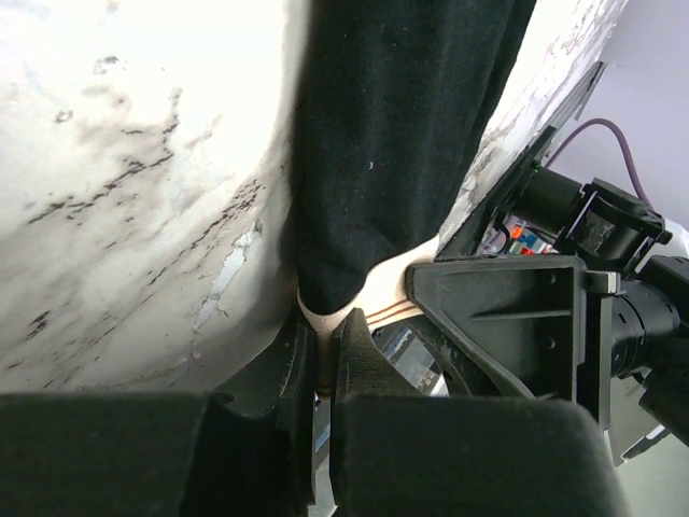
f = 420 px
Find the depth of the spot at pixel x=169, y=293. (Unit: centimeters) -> 8.8 cm
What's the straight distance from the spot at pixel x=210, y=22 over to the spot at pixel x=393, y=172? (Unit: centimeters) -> 7.3 cm
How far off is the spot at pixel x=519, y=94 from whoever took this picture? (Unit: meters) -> 0.276 m
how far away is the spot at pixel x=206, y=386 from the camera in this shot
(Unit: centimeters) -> 12.2 cm
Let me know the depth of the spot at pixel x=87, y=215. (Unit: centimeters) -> 6.3 cm
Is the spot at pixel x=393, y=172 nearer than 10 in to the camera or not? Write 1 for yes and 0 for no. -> 1
